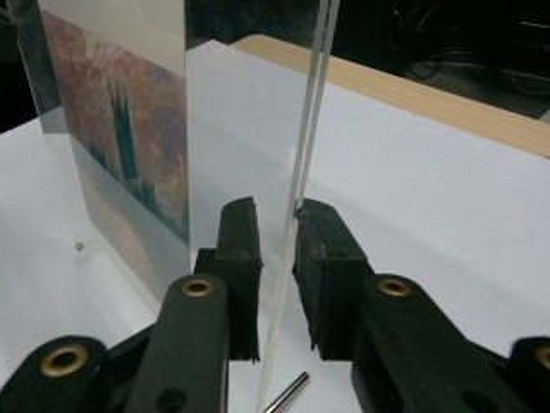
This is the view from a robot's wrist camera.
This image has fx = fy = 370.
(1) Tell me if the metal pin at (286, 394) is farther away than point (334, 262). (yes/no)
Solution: Yes
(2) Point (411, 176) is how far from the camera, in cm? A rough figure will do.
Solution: About 39 centimeters
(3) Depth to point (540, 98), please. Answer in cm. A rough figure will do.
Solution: About 161 centimeters
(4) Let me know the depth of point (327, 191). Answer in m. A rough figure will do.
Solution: About 0.38 meters
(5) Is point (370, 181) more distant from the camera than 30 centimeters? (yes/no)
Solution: Yes
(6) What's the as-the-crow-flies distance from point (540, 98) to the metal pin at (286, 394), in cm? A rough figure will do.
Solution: About 182 centimeters
